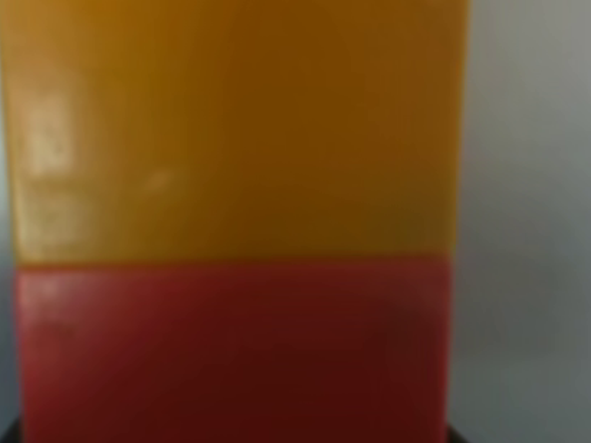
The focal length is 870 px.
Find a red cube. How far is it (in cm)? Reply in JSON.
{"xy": [235, 409], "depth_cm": 8.5}
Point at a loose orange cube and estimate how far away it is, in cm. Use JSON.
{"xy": [232, 62], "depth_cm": 7.7}
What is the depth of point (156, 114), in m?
0.078
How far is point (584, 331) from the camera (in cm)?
11.7
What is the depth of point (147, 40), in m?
0.078
